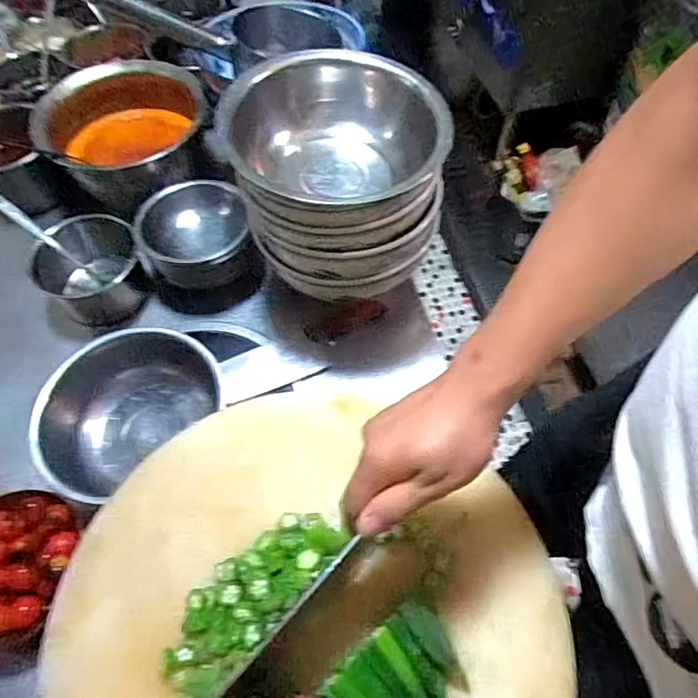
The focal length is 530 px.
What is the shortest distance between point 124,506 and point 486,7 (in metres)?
1.773

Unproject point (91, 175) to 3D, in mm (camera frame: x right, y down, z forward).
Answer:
(-413, -278, 848)

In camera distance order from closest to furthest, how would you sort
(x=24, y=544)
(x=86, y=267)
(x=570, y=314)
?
(x=570, y=314) < (x=24, y=544) < (x=86, y=267)

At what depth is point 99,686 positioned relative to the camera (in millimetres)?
454

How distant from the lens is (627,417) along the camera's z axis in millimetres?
403

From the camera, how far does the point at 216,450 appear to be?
0.557 m

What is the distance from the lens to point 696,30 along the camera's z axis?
122.7 cm

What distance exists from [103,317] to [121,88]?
1.392ft

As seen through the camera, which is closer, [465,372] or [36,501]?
[465,372]

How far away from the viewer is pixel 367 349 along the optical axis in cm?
79.2

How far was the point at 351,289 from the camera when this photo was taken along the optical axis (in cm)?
69.4

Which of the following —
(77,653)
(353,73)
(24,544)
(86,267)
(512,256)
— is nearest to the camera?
(77,653)

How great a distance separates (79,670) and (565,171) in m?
1.835

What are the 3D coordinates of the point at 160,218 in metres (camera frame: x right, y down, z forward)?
(-0.290, -0.201, 0.813)

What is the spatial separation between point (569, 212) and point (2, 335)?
899 mm

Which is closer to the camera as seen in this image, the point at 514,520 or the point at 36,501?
the point at 514,520

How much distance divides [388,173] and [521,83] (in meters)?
1.236

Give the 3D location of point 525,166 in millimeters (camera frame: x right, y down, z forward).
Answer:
(600, -619, 1795)

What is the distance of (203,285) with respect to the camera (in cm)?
79.5

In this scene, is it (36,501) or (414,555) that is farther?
(36,501)

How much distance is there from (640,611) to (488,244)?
1.761 metres

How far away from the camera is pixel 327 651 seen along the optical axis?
1.497ft

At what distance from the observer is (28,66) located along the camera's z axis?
39.31 inches
